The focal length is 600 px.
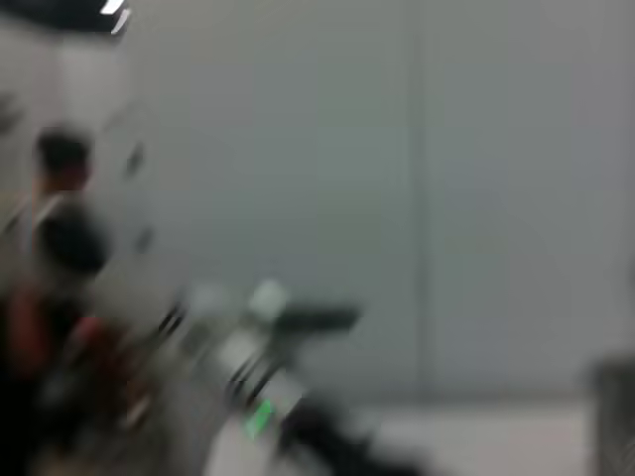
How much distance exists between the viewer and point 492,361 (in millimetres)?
876

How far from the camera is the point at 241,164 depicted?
2.844 ft

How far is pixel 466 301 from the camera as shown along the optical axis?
0.863 metres

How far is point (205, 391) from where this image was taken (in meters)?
0.945

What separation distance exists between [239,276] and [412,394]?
31.3 centimetres

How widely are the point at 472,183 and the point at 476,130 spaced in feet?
0.238

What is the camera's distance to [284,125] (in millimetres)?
849

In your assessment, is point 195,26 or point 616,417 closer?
point 616,417

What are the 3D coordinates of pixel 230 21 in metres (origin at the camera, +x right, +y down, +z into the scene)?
(-0.129, -0.303, 0.837)

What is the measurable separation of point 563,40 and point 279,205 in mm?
438

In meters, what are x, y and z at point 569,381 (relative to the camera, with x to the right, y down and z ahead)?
(0.350, 0.203, 0.867)

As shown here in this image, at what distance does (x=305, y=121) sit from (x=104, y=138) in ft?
1.012

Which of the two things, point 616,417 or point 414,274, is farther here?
point 414,274

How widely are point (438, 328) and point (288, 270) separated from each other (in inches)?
9.25

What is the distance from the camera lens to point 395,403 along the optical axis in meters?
0.909

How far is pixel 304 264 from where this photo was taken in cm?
88.3

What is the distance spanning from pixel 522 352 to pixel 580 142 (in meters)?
0.304

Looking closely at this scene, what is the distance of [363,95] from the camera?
830 millimetres

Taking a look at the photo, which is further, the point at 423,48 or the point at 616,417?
the point at 423,48

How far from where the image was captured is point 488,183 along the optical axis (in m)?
0.829

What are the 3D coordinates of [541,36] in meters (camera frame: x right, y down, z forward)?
(0.283, -0.266, 0.792)
